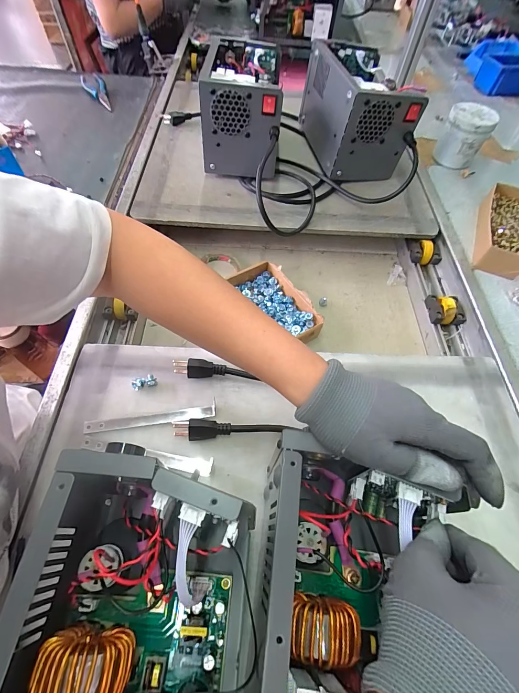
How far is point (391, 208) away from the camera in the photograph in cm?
64.4

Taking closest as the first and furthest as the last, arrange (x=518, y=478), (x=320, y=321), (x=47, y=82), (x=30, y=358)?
(x=518, y=478) < (x=320, y=321) < (x=30, y=358) < (x=47, y=82)

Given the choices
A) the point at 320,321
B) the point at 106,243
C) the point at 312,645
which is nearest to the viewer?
the point at 312,645

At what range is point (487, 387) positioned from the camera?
44.7 cm

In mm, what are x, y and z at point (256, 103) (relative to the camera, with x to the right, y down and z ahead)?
(-5, -427, 556)

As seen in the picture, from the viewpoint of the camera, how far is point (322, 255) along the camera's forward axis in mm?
680

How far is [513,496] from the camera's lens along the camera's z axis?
0.384 meters

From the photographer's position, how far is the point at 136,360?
0.443 m

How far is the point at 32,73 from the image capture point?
82.8cm

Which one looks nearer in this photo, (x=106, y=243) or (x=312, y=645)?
(x=312, y=645)

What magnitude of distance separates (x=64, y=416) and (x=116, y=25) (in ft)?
4.303

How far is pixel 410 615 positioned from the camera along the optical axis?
0.169 metres

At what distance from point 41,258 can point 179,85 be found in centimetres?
90.5

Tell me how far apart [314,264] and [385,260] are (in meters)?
0.155

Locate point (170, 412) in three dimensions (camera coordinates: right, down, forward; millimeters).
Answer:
(-115, 85, 406)

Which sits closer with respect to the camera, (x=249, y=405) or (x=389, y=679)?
(x=389, y=679)

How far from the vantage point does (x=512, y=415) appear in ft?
1.405

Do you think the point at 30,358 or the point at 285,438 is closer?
the point at 285,438

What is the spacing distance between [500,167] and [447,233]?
32.8 centimetres

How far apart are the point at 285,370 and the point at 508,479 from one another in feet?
1.154

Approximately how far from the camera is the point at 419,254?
62.2 centimetres

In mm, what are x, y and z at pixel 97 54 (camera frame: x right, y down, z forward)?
(-763, -1370, 1485)

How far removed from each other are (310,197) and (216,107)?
0.763ft
